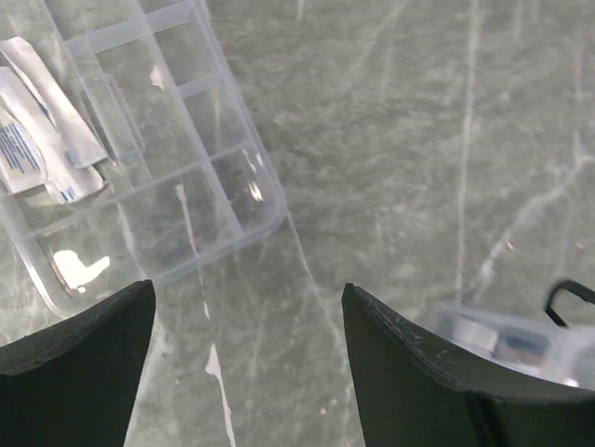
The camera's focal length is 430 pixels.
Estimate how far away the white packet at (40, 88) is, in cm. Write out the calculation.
Real size ≈ 8.2 cm
Opposite edges: (8, 40), (92, 163)
Apparent size = √((92 - 8)² + (163 - 40)²) = 149 px
Distance = focal length × real size / apparent size = 430 × 8.2 / 149 = 23.7 cm
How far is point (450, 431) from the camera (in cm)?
6.5
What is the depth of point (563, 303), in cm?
37.7
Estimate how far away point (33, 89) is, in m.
0.25
